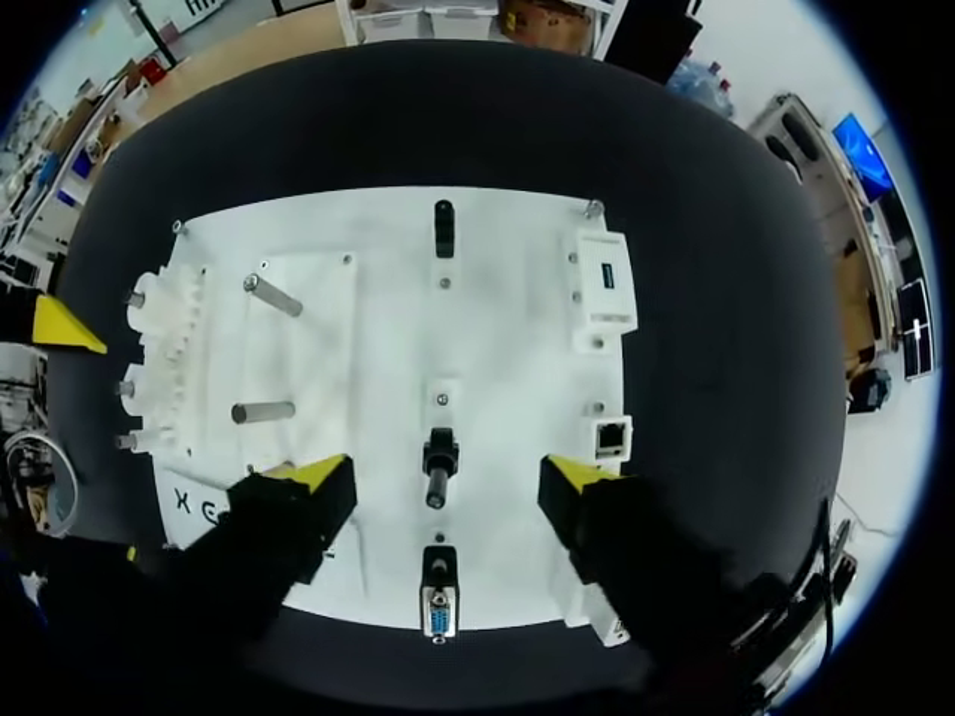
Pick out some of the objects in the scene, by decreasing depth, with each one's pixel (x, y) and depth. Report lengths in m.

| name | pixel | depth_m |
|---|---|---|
| white assembly board | [426, 337] | 0.146 |
| metal peg | [272, 410] | 0.116 |
| metal peg | [257, 287] | 0.102 |

